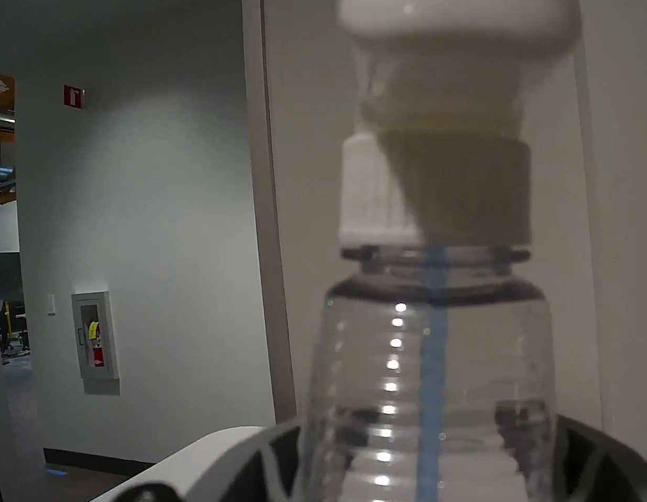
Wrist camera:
From where the picture was taken, point <291, 74> is about 0.7 m away.
From where the picture was taken, point <132, 220> is about 3.1 m away.
From where the picture was taken, point <158, 54> is about 2.9 m away.
From where the picture was taken, point <215, 231> is about 2.8 m away.
From where the picture was taken, point <80, 253> is about 3.3 m away.
From where the picture was taken, point <627, 201> is about 0.3 m away.
The depth of point <206, 323> is 2.9 m.
The estimated distance from point <627, 201> to point <215, 231> is 2.6 m.
